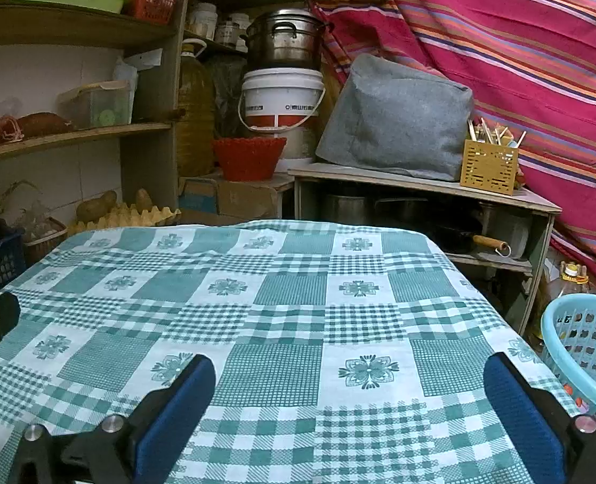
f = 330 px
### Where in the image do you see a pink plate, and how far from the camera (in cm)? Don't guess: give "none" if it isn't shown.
none

